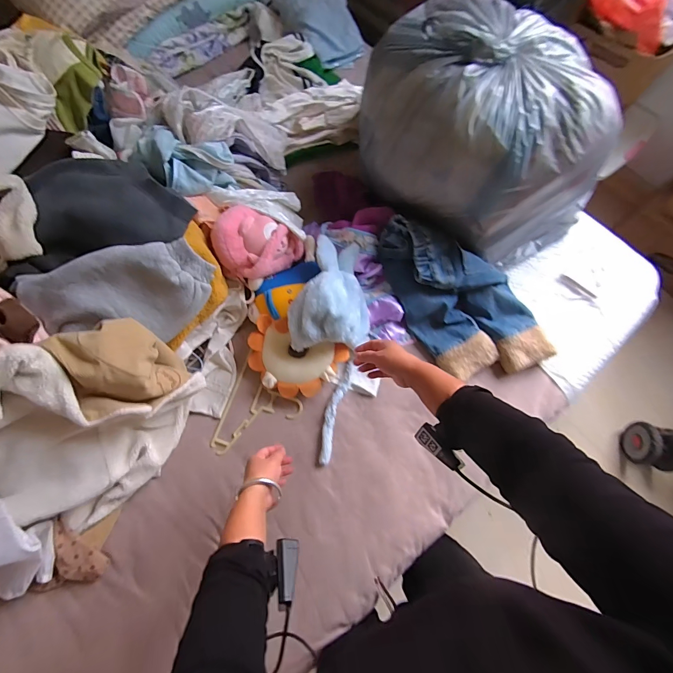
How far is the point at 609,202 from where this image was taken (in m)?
1.307

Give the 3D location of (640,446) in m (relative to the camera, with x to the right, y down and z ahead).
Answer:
(0.980, 0.353, 1.100)

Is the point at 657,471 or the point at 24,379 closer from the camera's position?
the point at 24,379

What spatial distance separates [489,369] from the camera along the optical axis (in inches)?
31.70

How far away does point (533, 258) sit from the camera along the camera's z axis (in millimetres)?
869

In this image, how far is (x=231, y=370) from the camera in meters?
0.795

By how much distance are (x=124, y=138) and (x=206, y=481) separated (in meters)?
0.776

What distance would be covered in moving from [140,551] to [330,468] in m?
0.402

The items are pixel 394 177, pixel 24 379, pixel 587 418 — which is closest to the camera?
pixel 24 379

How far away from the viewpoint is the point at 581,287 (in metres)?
0.823

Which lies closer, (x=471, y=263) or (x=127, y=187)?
(x=127, y=187)

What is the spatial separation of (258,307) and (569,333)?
746mm

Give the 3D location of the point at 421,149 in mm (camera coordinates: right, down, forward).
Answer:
(170, -373, 667)

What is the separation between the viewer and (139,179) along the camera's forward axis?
65.1 centimetres

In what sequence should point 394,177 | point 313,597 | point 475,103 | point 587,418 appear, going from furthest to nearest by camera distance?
point 587,418 → point 394,177 → point 313,597 → point 475,103

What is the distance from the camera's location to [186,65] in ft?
3.380

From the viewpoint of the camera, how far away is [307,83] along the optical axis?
984mm

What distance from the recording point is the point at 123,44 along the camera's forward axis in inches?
35.72

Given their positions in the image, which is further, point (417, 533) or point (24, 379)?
point (417, 533)

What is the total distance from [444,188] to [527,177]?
0.487 feet

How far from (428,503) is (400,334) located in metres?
0.367

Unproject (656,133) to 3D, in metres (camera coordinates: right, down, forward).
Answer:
(1.063, -0.676, 1.100)

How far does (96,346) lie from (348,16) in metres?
1.171
